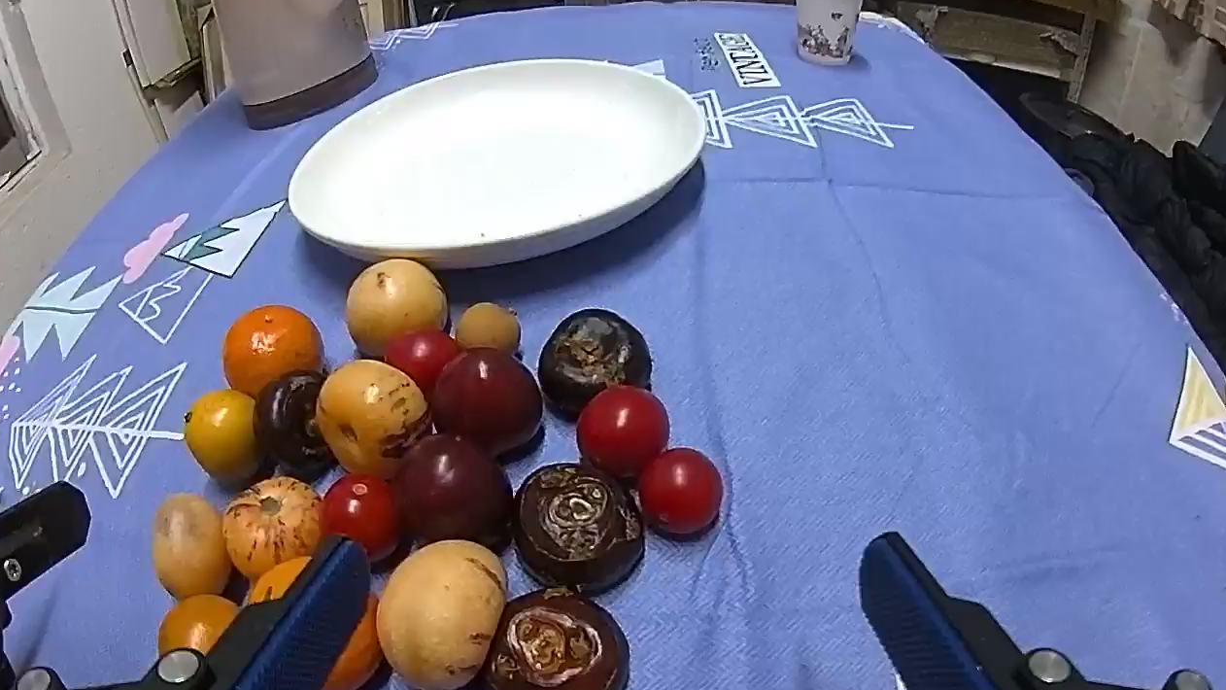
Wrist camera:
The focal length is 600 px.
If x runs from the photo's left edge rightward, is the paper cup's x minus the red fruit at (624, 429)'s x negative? no
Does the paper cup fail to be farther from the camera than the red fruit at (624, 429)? no
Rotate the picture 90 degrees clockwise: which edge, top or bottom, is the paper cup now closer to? bottom
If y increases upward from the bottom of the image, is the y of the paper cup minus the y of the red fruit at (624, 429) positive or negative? positive
